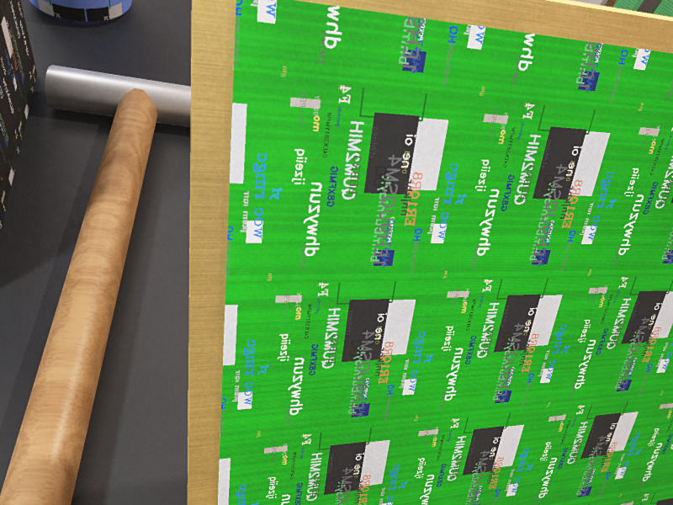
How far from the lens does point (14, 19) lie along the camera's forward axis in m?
0.314

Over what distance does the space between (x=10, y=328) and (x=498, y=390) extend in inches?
8.79

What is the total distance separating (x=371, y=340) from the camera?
0.518 ft

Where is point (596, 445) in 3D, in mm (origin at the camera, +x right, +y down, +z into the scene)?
(102, 76, 207)

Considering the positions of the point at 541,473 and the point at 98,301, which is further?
the point at 98,301

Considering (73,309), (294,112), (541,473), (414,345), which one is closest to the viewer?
(294,112)

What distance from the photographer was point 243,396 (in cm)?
15.3

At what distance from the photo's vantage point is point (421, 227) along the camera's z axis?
0.485 ft

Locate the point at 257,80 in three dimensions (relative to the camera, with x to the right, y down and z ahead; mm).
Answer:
(-18, -39, 121)

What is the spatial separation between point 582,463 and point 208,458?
14.6 centimetres

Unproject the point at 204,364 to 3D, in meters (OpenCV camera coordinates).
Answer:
(-0.036, 0.031, 0.146)

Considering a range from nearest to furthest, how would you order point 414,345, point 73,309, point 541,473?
point 414,345 → point 541,473 → point 73,309

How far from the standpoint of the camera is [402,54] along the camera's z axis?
128 mm

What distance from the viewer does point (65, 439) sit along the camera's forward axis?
0.207 meters

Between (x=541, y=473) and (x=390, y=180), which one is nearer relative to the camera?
(x=390, y=180)

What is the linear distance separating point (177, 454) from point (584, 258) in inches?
7.33

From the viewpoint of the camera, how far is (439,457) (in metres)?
0.185

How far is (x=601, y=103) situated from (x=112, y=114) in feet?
0.997

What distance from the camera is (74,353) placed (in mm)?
227

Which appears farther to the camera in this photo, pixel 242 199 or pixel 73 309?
pixel 73 309

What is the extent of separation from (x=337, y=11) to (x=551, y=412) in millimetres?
155

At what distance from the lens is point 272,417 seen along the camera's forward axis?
0.521ft

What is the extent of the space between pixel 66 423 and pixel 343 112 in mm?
170
